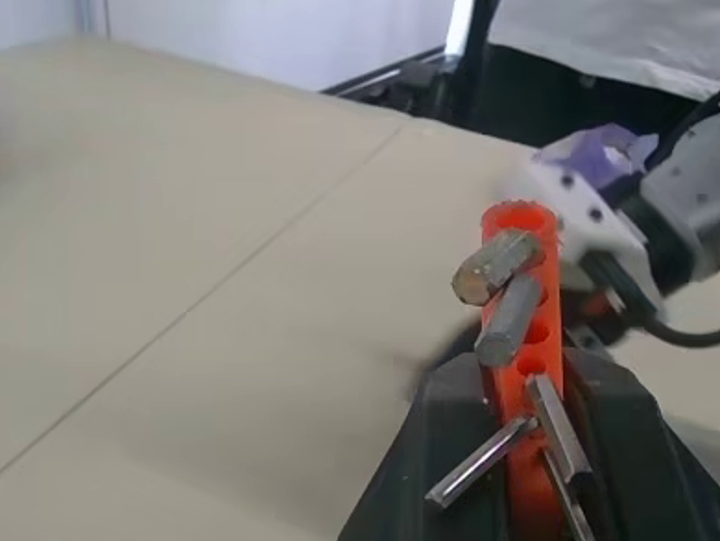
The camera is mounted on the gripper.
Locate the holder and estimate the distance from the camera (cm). (540,527), 7cm
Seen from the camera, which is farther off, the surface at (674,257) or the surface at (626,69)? The surface at (626,69).
